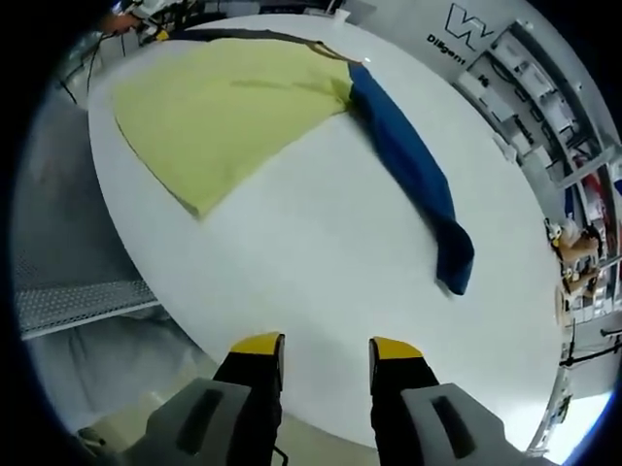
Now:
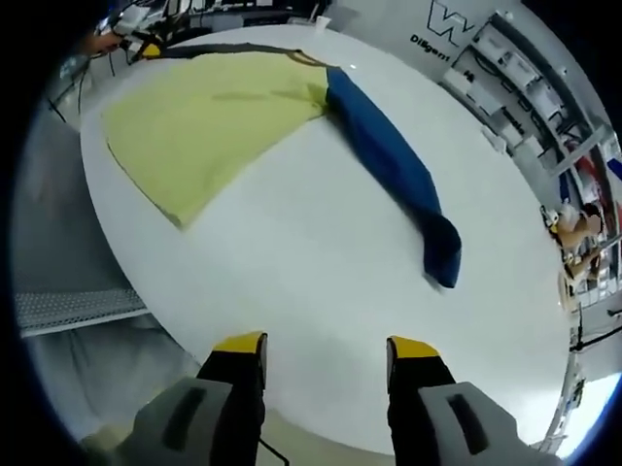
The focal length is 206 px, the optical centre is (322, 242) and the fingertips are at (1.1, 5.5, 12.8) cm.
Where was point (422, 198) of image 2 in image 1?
[438, 204]
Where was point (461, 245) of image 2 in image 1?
[474, 254]
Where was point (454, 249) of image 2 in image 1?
[467, 258]
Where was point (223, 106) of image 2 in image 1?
[242, 94]
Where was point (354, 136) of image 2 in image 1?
[376, 135]
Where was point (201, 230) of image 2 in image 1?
[218, 222]
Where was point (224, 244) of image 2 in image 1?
[244, 238]
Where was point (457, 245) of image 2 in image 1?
[470, 253]
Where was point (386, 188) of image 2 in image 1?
[405, 192]
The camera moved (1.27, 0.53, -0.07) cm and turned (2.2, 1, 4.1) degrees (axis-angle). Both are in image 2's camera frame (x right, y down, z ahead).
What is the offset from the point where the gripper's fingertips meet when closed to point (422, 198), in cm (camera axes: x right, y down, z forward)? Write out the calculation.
In image 1: (438, 204)
Lens distortion: too large to triangulate
Depth: about 21.1 cm
Right of the camera: about 11.3 cm
Down from the camera: about -5.0 cm
Offset = (right, down, depth) - fingertips = (11.3, -5.0, 21.1) - (1.1, 5.5, 12.8) = (10.2, -10.5, 8.3) cm
Would the fingertips close on that exact spot? no
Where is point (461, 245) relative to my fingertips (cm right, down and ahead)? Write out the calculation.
In image 1: (474, 254)
Lens distortion: too large to triangulate
Depth: about 16.4 cm
Right of the camera: about 13.2 cm
Down from the camera: about 0.3 cm
Offset = (right, down, depth) - fingertips = (13.2, 0.3, 16.4) - (1.1, 5.5, 12.8) = (12.1, -5.2, 3.6) cm
Would the fingertips close on that exact spot? no
